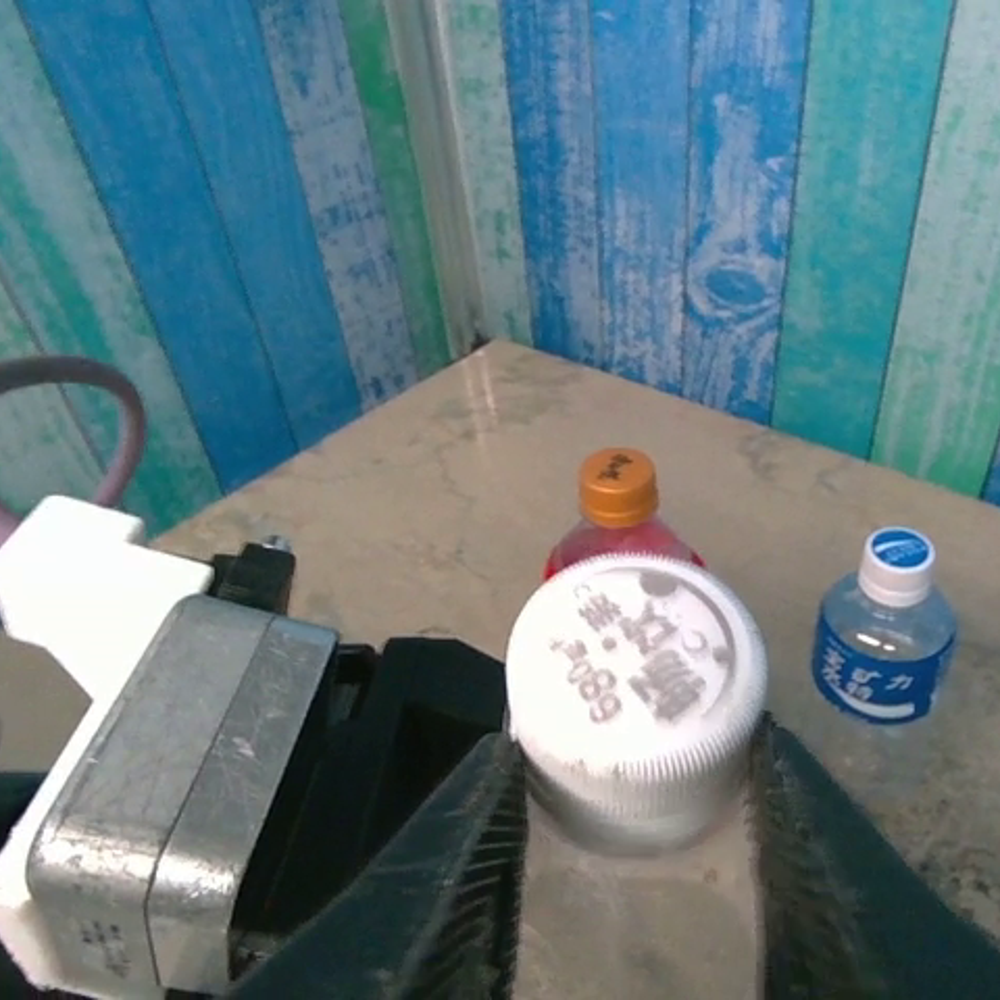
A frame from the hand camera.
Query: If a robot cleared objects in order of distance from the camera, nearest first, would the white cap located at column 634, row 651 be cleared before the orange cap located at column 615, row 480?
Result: yes
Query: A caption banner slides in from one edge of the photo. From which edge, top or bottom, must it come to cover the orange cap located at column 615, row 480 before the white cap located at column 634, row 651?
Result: top
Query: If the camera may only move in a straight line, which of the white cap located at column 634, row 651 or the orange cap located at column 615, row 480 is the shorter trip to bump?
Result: the white cap
